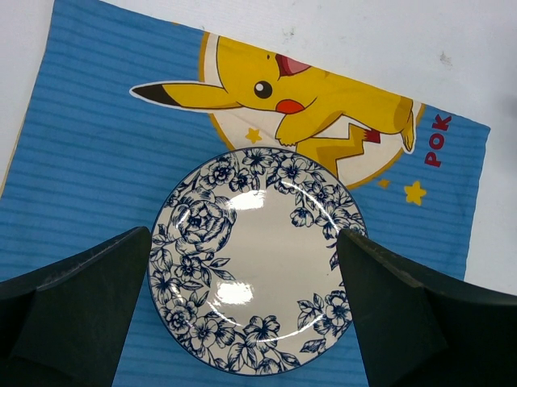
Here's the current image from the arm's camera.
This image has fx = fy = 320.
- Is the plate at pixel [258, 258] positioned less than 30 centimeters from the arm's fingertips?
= yes
